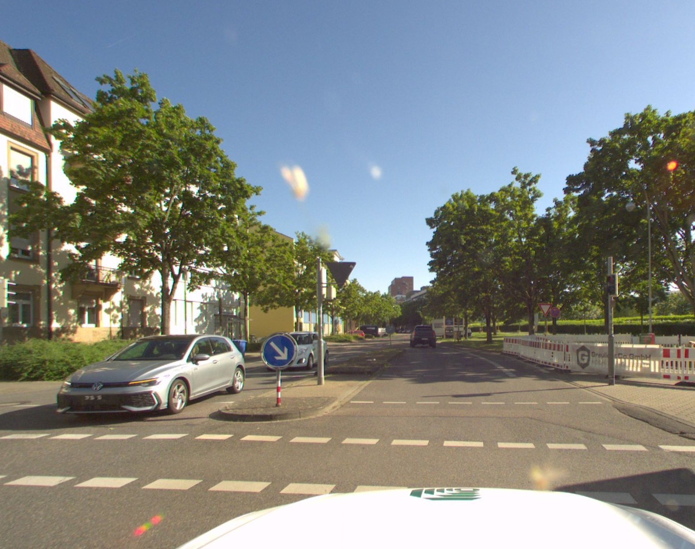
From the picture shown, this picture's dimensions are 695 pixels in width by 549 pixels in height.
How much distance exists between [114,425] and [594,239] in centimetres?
2316

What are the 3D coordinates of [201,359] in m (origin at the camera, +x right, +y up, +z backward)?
(-2.84, -1.77, -9.40)

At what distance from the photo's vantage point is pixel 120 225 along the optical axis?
1964 centimetres

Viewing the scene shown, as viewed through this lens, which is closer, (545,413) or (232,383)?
(545,413)

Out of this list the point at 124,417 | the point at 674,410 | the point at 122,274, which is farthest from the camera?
the point at 122,274

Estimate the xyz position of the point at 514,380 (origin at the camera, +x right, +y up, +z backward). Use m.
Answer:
(4.85, -3.00, -11.36)

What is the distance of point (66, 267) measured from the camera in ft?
79.5

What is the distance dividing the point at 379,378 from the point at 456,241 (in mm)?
15847

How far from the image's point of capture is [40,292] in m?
26.4

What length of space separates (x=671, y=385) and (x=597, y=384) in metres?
1.91

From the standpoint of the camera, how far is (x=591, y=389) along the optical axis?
9.17 metres

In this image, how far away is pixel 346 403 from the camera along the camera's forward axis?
8479 millimetres

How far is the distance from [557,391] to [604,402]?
1709 millimetres

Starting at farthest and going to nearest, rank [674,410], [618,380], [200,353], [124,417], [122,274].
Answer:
[122,274] > [618,380] > [200,353] > [124,417] > [674,410]

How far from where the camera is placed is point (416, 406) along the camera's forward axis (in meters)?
7.83

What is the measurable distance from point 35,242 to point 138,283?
769cm

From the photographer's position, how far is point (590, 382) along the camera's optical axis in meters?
10.4

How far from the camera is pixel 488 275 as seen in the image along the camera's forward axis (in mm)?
33858

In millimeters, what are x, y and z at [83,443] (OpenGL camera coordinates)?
(-3434, -2285, -6421)

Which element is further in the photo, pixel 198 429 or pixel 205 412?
pixel 205 412

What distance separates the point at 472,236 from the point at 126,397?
23844 millimetres

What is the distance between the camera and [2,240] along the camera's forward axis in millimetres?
24852

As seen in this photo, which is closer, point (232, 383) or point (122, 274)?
point (232, 383)
